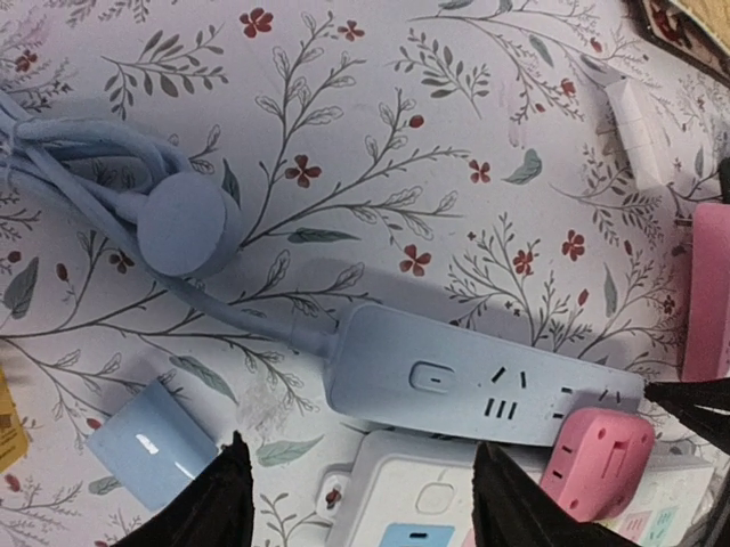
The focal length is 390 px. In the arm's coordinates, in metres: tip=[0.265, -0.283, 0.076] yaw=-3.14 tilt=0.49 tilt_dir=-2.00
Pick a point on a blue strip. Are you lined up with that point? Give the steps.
Blue strip: pixel (456, 382)
Where the gripper would land: (336, 408)
Offset right in the picture ≈ 0.047 m
Offset up in the picture ≈ 0.007 m
Picture right, in the arm's axes = (cos(yaw), sin(yaw)) = (cos(-3.14), sin(-3.14)) = (-1.000, -0.002)
Picture up, in the arm's axes = (-sin(yaw), cos(yaw)) = (0.002, -1.000)
Move = offset right × picture right + offset up × picture up = 0.047 × (-1.000, -0.002) + 0.007 × (0.002, -1.000) = (-0.047, -0.007) m
Goal = tip + move = (0.265, -0.283) + (-0.047, -0.007) = (0.218, -0.290) m
Distance to move = √((-0.047)² + (-0.007)²) = 0.048 m
Lined up (within 0.02 m)? 0.048 ≥ 0.02, so no
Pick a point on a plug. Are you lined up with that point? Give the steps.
Plug: pixel (599, 462)
Where the gripper would land: (336, 408)
Offset right in the picture ≈ 0.119 m
Offset up in the picture ≈ -0.039 m
Picture right, in the arm's axes = (cos(yaw), sin(yaw)) = (cos(-3.14), sin(-3.14)) = (-1.000, -0.002)
Picture up, in the arm's axes = (-sin(yaw), cos(yaw)) = (0.002, -1.000)
Move = offset right × picture right + offset up × picture up = 0.119 × (-1.000, -0.002) + (-0.039) × (0.002, -1.000) = (-0.119, 0.039) m
Goal = tip + move = (0.265, -0.283) + (-0.119, 0.039) = (0.146, -0.244) m
Distance to move = √((-0.119)² + 0.039²) = 0.125 m
Lined up (within 0.02 m)? 0.125 ≥ 0.02, so no
